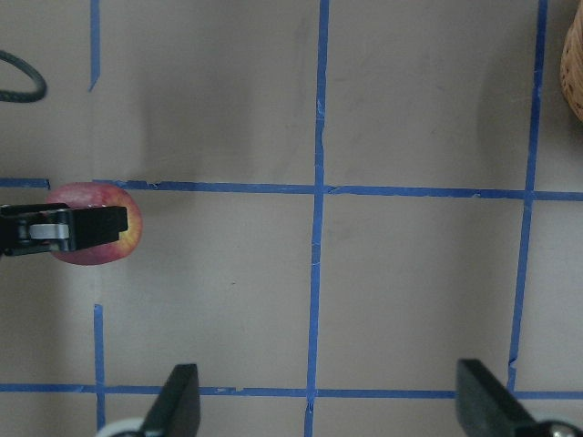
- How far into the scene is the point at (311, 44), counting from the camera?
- 0.452m
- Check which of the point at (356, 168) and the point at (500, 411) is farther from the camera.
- the point at (356, 168)
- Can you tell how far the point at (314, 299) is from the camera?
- 0.485m
